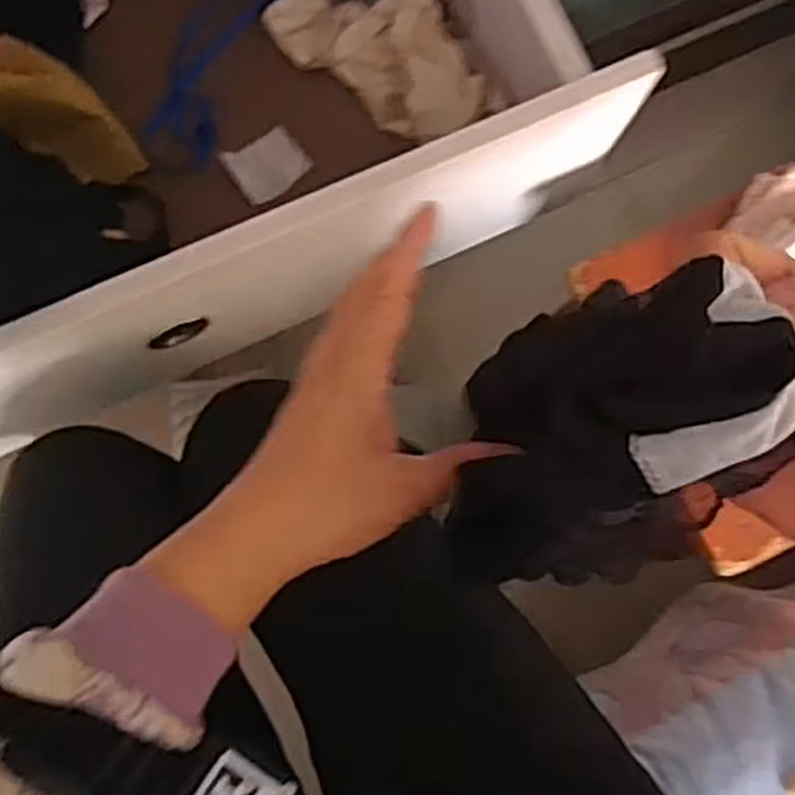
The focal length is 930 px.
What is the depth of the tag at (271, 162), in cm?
64.9
